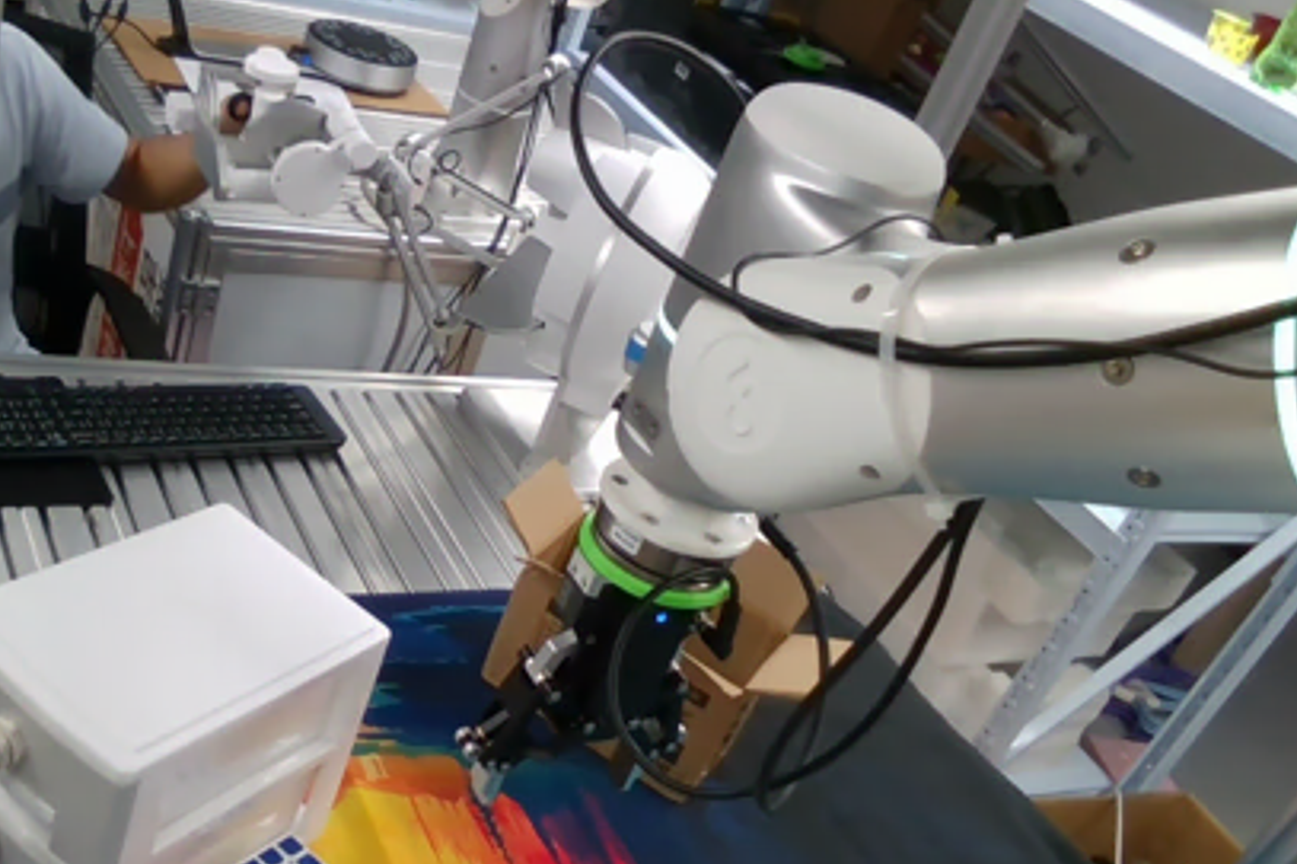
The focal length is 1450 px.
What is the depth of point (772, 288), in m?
0.540
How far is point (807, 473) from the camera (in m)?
0.540
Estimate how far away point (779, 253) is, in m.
0.649
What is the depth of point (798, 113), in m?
0.640
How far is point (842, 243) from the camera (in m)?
0.610
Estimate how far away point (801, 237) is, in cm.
63.5
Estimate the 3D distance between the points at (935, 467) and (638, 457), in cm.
25.4
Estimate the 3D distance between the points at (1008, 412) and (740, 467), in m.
0.111
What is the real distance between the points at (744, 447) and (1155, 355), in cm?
15.8
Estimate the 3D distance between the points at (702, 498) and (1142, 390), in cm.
31.5
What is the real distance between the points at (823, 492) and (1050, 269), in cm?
11.6
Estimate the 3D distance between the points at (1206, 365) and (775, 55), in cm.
29.8
